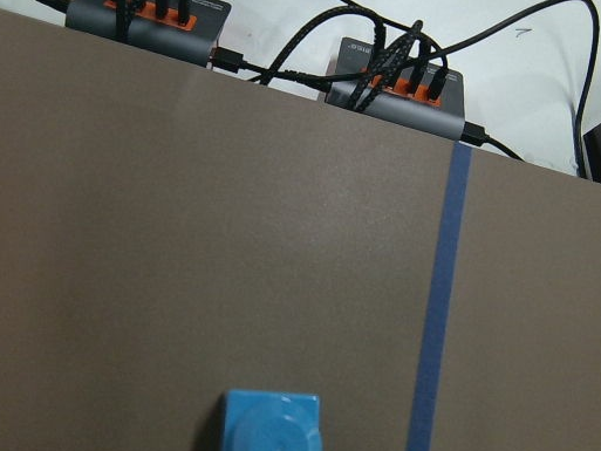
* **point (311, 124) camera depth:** 262 millimeters
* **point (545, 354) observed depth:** 247 millimeters
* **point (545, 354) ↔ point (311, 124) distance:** 151 millimeters
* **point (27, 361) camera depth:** 210 millimeters
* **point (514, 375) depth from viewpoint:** 242 millimeters
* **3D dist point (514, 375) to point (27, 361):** 202 millimeters
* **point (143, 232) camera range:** 232 millimeters
